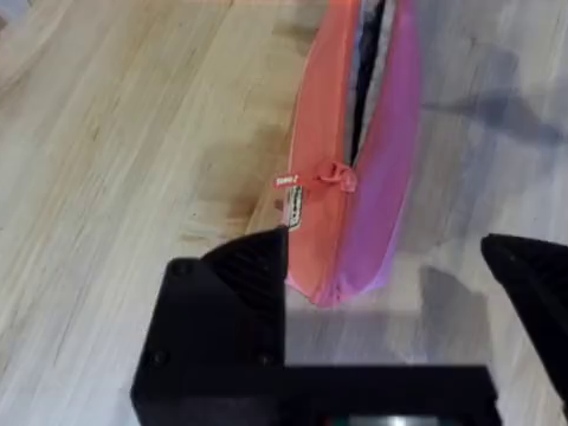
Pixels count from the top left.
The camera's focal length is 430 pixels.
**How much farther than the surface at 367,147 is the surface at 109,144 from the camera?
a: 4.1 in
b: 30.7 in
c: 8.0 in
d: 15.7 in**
a

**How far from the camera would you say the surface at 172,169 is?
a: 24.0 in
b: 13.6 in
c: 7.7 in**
b

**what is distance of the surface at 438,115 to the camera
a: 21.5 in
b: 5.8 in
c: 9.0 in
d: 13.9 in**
d

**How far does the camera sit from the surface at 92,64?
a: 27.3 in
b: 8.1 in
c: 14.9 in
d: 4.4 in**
c

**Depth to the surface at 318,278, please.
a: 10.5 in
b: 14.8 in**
a

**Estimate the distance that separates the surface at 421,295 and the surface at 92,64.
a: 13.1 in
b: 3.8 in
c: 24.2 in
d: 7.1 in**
a

